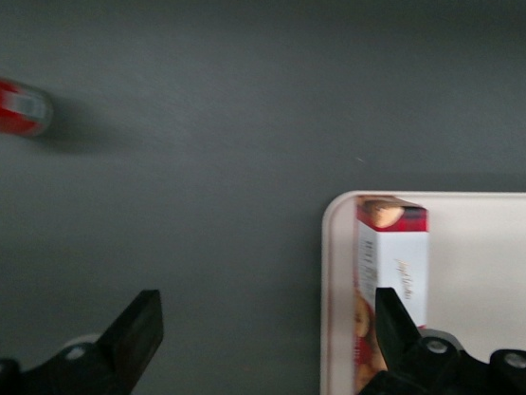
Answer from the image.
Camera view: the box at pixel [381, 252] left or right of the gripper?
Right
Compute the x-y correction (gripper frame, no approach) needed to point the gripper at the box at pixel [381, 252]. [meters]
Right 0.077 meters; down 0.022 meters
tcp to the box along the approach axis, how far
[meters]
Around 0.100 meters
